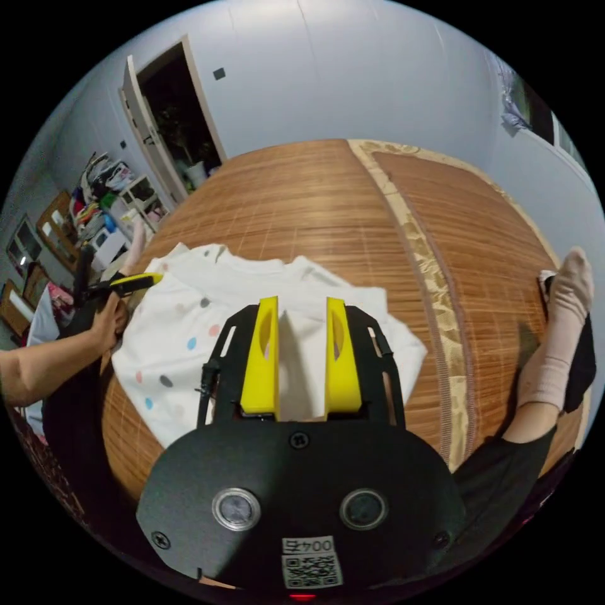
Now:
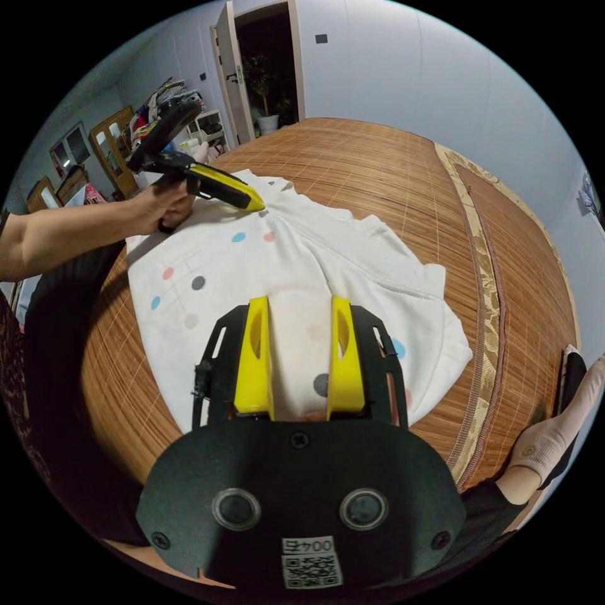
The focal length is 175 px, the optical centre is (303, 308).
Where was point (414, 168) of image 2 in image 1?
[332, 179]
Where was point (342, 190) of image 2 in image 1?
[269, 235]
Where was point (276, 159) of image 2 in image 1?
[207, 220]
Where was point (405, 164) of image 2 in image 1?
[323, 179]
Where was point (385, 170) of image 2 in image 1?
[304, 195]
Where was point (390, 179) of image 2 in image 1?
[310, 203]
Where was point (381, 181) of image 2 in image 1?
[303, 210]
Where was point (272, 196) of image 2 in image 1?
[210, 267]
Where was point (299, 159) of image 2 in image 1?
[226, 213]
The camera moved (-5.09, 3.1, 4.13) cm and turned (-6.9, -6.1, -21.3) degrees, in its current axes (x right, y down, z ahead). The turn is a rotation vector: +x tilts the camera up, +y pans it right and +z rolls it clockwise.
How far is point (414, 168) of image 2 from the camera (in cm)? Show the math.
Match in image 1: (332, 179)
Lens distortion: too large to triangulate
Depth ≈ 41.3 cm
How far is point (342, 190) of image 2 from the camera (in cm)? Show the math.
Match in image 1: (269, 235)
Lens distortion: too large to triangulate
Depth ≈ 34.2 cm
